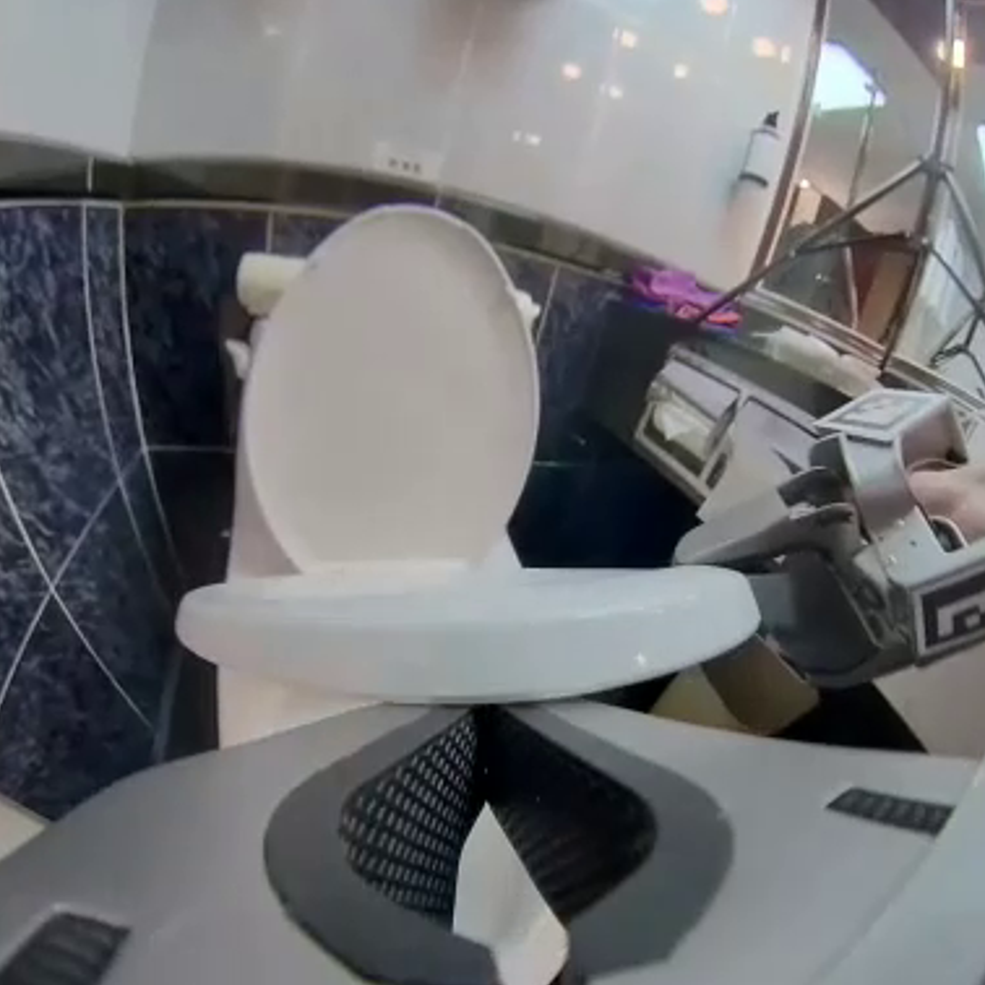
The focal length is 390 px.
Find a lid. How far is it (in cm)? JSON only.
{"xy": [392, 410], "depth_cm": 45.4}
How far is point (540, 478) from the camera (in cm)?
88.6
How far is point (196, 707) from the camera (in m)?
0.630
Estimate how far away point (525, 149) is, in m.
0.499
